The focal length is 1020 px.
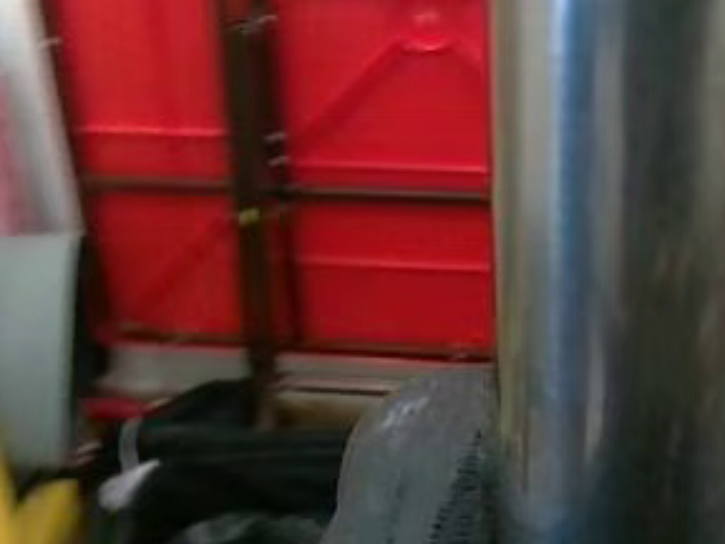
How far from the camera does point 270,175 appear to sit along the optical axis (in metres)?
1.169

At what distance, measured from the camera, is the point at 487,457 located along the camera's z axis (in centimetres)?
7.0

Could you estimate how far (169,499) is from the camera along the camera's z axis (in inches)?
40.33

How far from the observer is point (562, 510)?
0.063 m

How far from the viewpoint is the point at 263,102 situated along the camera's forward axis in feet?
3.672

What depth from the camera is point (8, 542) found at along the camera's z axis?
4.042ft

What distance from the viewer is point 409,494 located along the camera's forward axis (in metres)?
0.069

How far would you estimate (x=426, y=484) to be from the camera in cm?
6.9

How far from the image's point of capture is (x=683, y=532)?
6.1 cm
